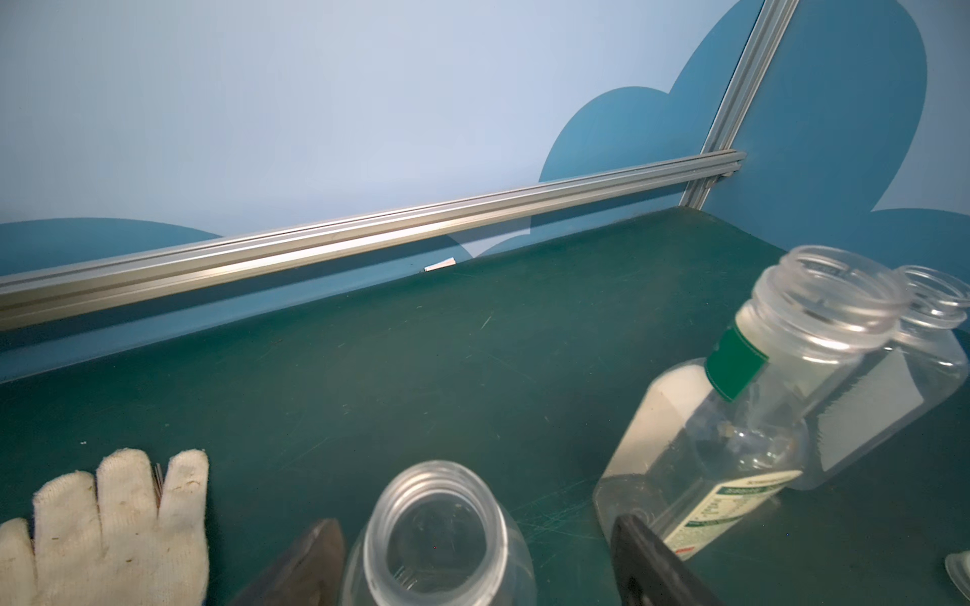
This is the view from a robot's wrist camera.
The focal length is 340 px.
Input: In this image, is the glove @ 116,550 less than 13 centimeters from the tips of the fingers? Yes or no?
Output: no
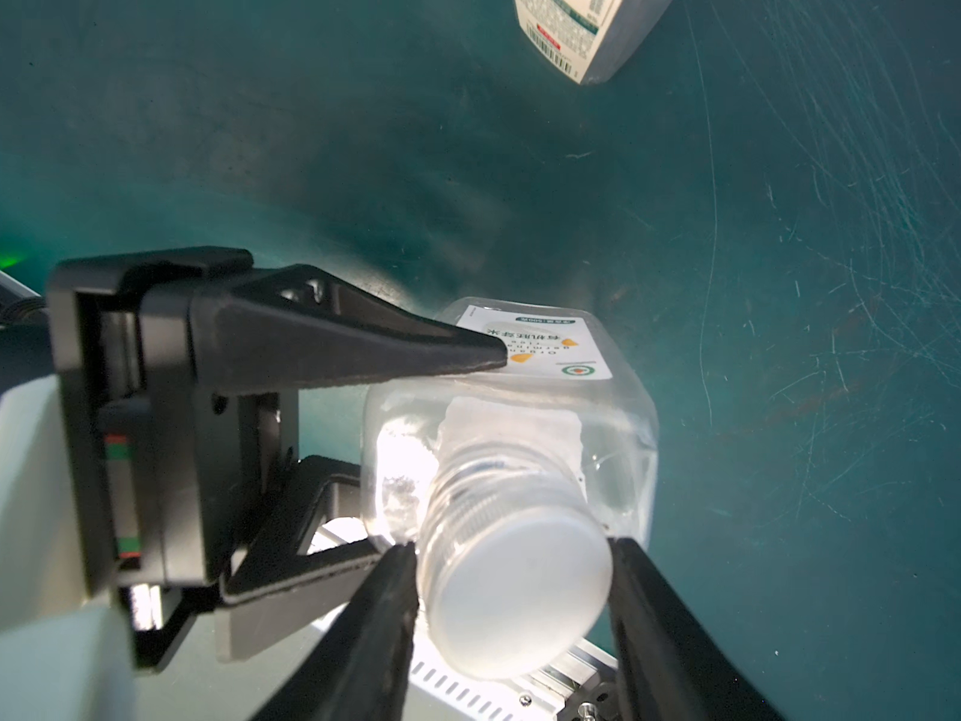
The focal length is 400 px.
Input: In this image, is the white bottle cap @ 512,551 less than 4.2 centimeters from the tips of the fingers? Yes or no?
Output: yes
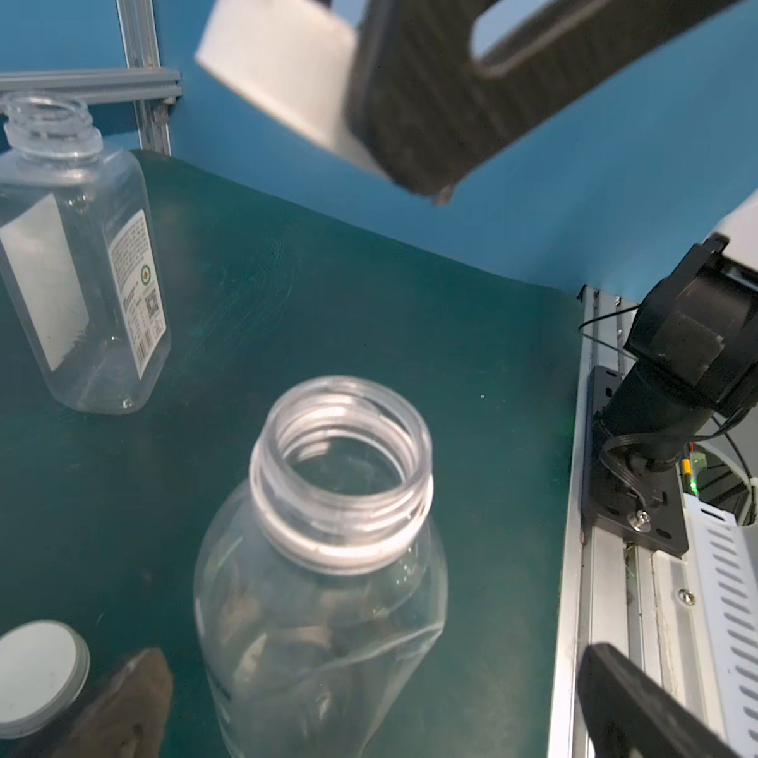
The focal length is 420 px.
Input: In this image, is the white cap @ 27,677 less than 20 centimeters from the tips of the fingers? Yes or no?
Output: yes
